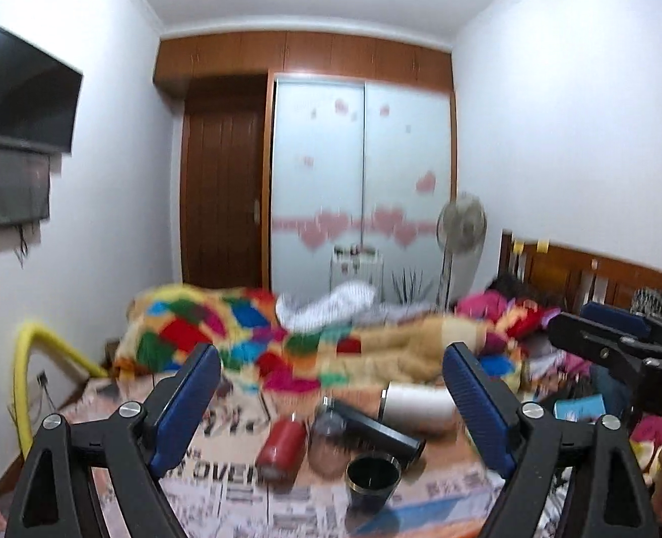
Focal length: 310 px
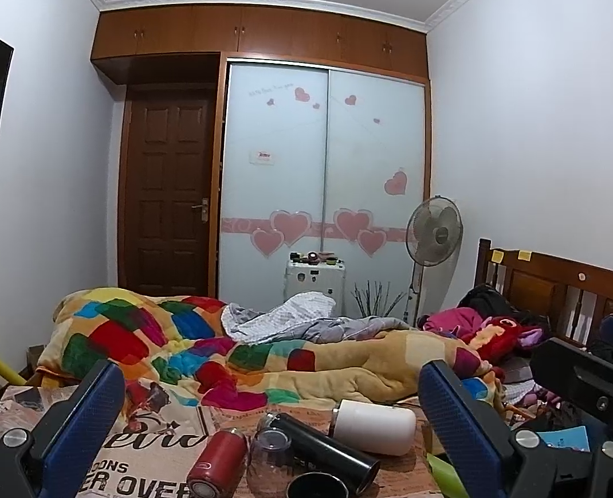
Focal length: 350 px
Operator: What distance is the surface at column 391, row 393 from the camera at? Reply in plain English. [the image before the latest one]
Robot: The picture puts the surface at column 391, row 393 at a depth of 52.2 cm.
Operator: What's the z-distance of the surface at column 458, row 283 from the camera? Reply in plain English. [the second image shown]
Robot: The surface at column 458, row 283 appears at a camera distance of 210.0 cm.
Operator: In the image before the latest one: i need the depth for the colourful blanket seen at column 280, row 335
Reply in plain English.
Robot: As far as I can tell, the colourful blanket seen at column 280, row 335 is 106.2 cm from the camera.
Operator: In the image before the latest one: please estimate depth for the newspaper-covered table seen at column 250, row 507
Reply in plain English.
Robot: The z-distance from the camera to the newspaper-covered table seen at column 250, row 507 is 34.5 cm.
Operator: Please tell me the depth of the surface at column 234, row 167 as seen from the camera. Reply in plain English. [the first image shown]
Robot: The surface at column 234, row 167 has a depth from the camera of 273.0 cm.
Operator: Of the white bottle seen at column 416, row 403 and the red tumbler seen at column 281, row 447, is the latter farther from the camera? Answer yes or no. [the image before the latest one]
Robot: no
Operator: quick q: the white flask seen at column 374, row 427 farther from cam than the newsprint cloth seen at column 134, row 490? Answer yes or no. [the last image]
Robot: yes
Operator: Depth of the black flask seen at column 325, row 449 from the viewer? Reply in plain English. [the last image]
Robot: Measured from the camera, the black flask seen at column 325, row 449 is 45.2 cm away.
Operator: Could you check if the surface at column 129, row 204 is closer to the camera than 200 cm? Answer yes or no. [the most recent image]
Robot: no
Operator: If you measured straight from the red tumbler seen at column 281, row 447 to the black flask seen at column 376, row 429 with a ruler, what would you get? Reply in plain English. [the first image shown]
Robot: Measured point to point, the red tumbler seen at column 281, row 447 and the black flask seen at column 376, row 429 are 15.4 cm apart.
